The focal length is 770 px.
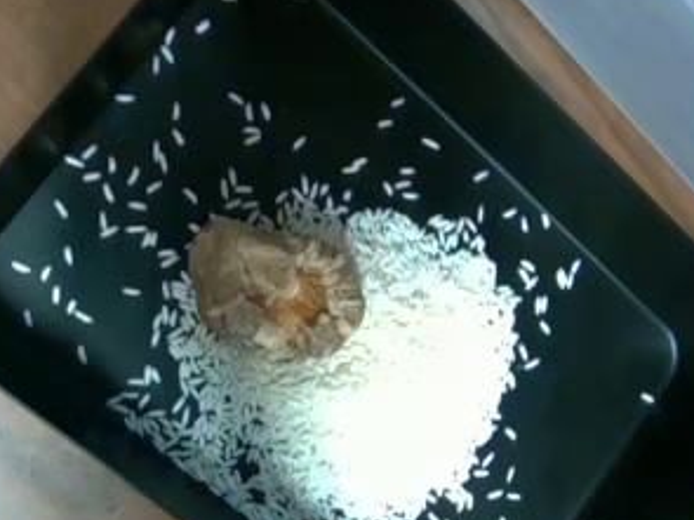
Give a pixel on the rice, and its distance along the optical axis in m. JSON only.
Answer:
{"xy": [391, 394], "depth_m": 0.298}

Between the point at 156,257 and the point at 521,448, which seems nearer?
the point at 156,257

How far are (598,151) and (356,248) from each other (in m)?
0.092

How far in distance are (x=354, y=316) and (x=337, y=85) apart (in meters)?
0.086

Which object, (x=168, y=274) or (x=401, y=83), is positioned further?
(x=401, y=83)

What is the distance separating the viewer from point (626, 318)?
343mm

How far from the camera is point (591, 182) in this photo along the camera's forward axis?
0.311m

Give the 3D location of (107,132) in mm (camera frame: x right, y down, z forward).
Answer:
(-83, -44, 257)

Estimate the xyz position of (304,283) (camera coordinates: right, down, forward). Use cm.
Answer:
(-1.5, 0.8, 26.6)

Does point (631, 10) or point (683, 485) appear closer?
point (631, 10)

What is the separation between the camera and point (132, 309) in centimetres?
26.0

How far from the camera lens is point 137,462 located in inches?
10.12

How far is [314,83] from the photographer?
0.288 m

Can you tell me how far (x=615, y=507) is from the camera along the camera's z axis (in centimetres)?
33.5

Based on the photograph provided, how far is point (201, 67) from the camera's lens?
27.1cm

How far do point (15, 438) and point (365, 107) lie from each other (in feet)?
0.576

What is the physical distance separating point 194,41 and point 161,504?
0.163 metres

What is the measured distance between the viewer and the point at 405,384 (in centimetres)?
30.0
